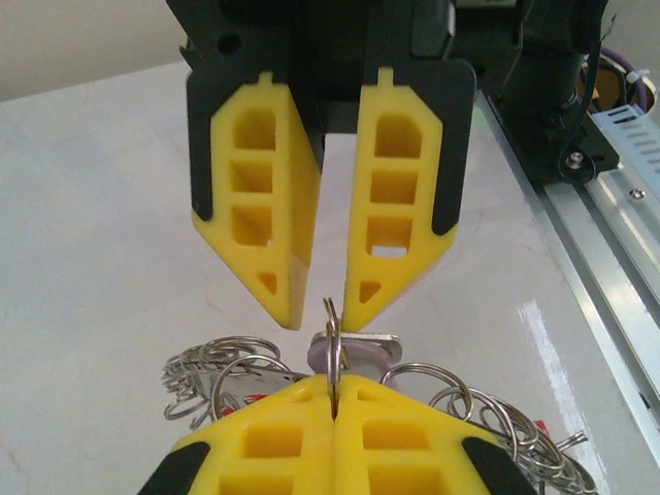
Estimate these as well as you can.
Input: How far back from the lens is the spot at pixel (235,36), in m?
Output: around 0.104 metres
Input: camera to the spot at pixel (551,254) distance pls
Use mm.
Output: around 297 millimetres
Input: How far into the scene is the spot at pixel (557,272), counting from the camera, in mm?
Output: around 288 millimetres
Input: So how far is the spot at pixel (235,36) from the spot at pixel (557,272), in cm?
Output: around 27.2 centimetres
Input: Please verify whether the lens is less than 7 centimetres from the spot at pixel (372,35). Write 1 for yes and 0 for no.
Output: 0
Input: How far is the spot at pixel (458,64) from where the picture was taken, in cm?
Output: around 9.2 centimetres
